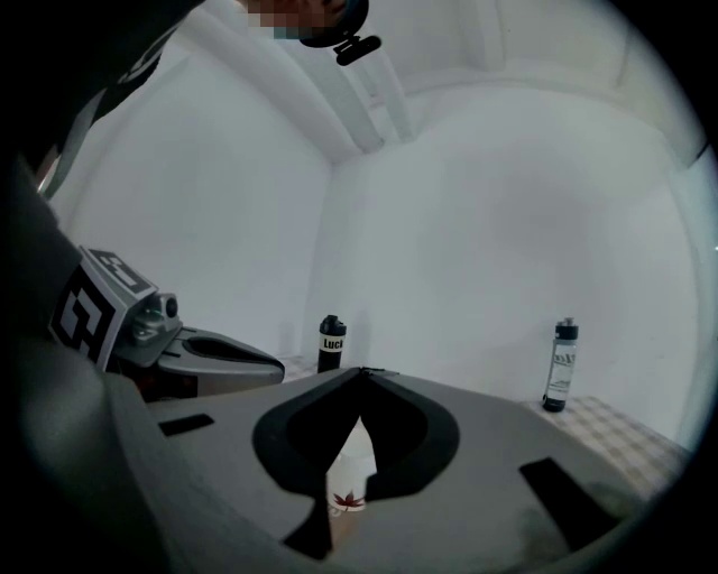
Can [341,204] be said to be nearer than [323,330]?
No

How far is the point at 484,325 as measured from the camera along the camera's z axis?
45.2 cm

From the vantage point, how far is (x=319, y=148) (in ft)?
2.767

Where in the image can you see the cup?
(346,484)

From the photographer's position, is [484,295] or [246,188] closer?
[484,295]

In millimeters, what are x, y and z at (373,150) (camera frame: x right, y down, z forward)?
(74, -758, 816)

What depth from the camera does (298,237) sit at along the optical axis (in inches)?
30.59

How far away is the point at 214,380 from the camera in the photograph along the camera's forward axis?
8.3 cm

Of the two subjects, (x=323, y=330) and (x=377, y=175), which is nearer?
(x=323, y=330)

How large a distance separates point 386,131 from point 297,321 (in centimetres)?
118.1

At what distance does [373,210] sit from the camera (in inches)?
28.99

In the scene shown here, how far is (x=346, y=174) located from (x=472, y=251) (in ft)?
2.604

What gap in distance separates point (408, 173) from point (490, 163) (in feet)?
1.197

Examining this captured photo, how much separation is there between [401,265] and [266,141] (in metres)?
0.807

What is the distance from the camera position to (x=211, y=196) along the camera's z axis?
1.395ft

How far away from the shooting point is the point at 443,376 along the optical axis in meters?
0.478

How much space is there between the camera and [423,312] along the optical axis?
553mm

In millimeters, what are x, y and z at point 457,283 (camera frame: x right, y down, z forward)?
(324, -1, 517)
